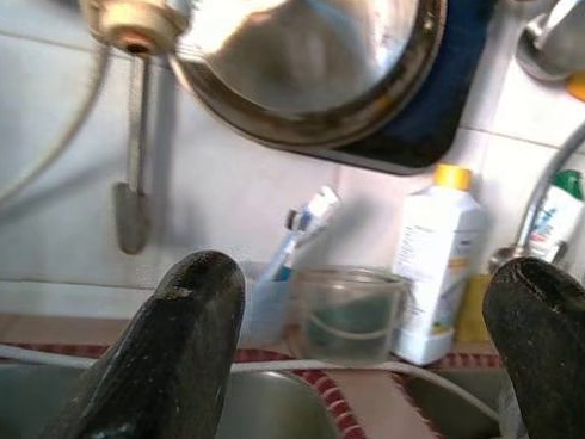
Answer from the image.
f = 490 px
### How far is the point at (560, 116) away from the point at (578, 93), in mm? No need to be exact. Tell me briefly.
Roughly 35 mm in a straight line.

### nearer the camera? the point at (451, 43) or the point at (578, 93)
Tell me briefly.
The point at (451, 43) is in front.

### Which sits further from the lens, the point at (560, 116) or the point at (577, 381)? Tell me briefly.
Farther: the point at (560, 116)

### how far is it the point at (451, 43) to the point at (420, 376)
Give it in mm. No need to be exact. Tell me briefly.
Straight line: 362 mm.

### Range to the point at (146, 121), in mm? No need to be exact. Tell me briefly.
About 478 mm.

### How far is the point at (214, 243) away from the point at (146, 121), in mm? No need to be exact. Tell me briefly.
Somewhere around 151 mm.

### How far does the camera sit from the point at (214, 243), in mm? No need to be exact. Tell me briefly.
I'd estimate 549 mm.

